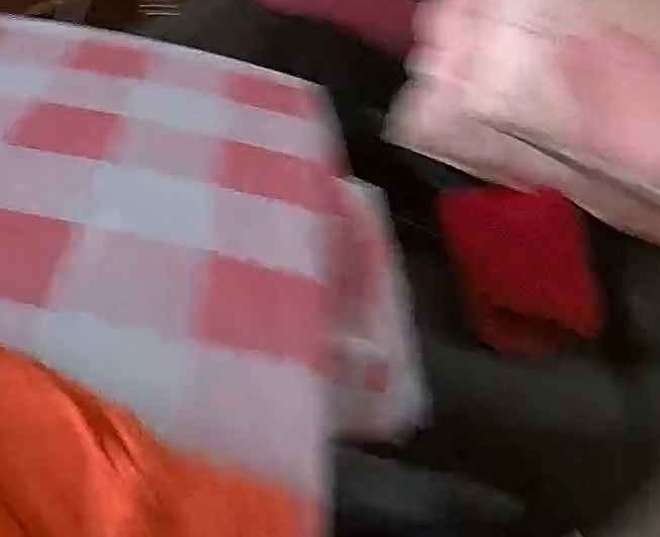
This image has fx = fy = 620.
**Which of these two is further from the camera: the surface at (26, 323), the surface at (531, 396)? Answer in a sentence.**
The surface at (531, 396) is the more distant one.

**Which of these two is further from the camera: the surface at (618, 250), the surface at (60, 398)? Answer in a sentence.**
The surface at (618, 250) is the more distant one.

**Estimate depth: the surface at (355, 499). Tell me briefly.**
76.1 centimeters, roughly.

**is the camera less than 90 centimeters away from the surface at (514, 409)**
yes

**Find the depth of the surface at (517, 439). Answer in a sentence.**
I'd estimate 69.2 centimeters.

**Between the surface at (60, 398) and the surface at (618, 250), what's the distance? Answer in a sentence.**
I get 72.4 centimeters.

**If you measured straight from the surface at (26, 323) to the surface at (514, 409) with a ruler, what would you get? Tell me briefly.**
Approximately 58.1 centimeters.

